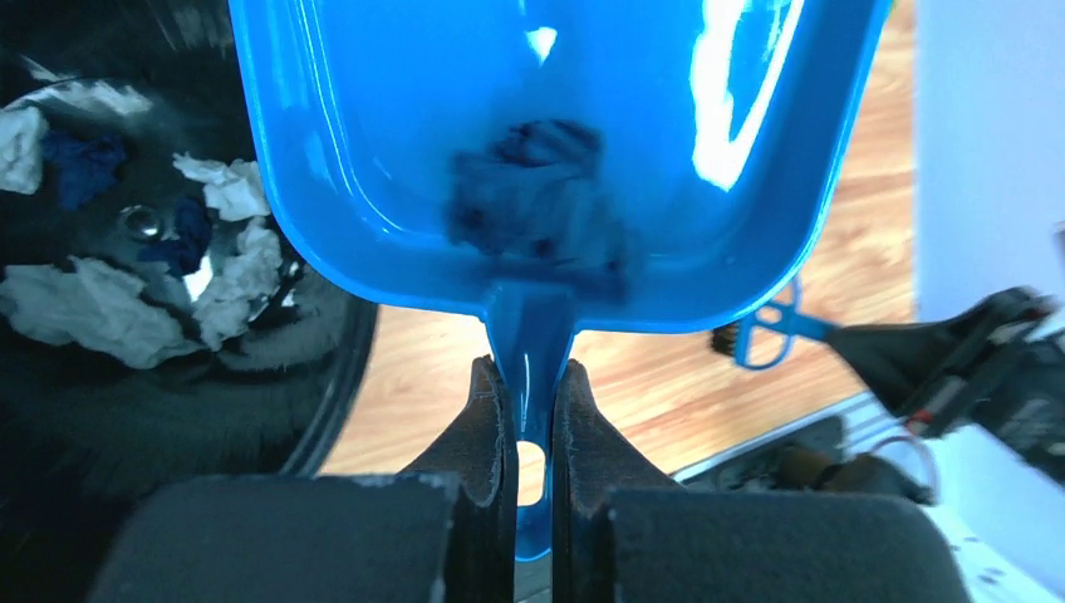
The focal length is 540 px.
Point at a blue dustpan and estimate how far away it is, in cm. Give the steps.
Position in the image: (715, 84)
Opposite edges: (280, 225), (821, 225)
Size in the image = 821 - 280 = 541 px
Physical size: about 11.3 cm
Depth = focal length * physical size / size in the image = 540 * 11.3 / 541 = 11.3 cm
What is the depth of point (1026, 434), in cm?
30.2
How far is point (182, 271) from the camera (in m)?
0.357
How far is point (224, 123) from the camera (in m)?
0.355
